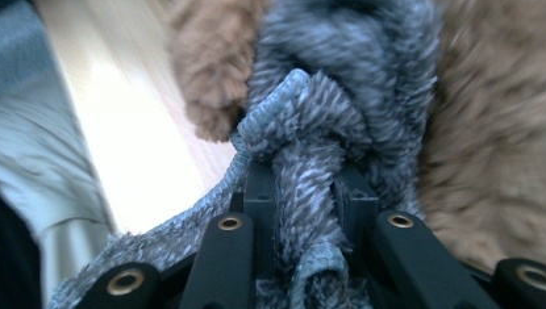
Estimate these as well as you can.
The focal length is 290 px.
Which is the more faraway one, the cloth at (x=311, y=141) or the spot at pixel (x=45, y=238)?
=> The spot at pixel (x=45, y=238).
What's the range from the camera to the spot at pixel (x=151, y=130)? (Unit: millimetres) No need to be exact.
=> 182 millimetres.
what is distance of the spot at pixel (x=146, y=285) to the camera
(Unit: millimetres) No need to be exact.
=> 54 millimetres.
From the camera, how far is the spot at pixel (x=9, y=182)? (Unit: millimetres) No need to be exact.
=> 232 millimetres.
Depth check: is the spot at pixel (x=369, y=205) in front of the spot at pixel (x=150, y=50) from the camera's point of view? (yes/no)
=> Yes.
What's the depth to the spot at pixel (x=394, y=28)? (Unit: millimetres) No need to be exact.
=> 76 millimetres.
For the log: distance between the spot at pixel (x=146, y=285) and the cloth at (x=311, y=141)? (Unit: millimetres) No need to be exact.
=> 57 millimetres.
